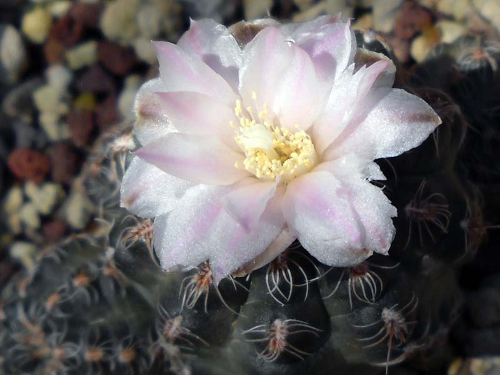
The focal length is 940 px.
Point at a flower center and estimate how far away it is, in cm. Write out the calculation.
Location: (272, 146)
Opposite edges: (234, 112), (307, 171)
Size in pixels = √((307 - 234)² + (171 - 112)²) = 94 px
Physical size ≈ 1.3 cm
Depth = focal length × physical size / size in pixels = 940 × 1.3 / 94 = 13.0 cm
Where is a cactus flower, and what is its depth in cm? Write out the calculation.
Location: (269, 146)
Opposite edges: (124, 179), (434, 111)
Size in pixels = √((434 - 124)² + (179 - 111)²) = 317 px
Physical size ≈ 4.4 cm
Depth = focal length × physical size / size in pixels = 940 × 4.4 / 317 = 13.0 cm
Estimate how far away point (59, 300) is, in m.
0.174
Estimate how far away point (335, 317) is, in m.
0.143
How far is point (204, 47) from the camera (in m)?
0.136
